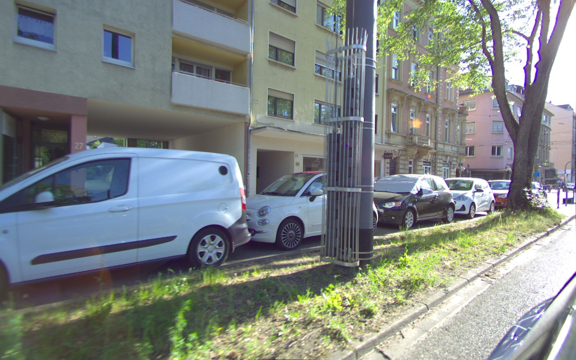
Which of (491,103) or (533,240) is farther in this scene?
(491,103)

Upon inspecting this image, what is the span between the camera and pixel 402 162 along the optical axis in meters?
22.9

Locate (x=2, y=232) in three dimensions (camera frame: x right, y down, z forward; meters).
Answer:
(-2.79, 0.53, 2.96)

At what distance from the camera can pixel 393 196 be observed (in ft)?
26.3

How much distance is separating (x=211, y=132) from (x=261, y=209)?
41.3 ft

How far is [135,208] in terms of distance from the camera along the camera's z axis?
3.69 metres

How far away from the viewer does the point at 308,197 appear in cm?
575

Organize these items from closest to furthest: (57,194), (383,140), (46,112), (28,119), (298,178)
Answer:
1. (57,194)
2. (298,178)
3. (46,112)
4. (28,119)
5. (383,140)

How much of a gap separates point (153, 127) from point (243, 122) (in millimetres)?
6349

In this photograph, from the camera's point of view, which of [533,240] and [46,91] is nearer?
[533,240]

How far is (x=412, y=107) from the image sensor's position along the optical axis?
78.0ft

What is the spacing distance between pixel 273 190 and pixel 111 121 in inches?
527

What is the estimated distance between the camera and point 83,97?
32.9 ft

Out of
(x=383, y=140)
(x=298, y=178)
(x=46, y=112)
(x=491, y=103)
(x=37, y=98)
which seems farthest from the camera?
(x=491, y=103)

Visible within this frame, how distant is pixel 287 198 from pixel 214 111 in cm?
858

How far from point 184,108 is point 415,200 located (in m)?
9.30

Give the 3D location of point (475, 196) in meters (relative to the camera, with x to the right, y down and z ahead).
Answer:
(7.02, 0.70, 10.93)

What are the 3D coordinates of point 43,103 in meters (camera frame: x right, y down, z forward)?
(-7.57, -2.20, 9.39)

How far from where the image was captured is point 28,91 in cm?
915

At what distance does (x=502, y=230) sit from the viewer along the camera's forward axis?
781cm

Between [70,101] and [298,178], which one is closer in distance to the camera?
[298,178]

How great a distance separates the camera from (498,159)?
39.0 m

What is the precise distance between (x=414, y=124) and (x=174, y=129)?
1872cm
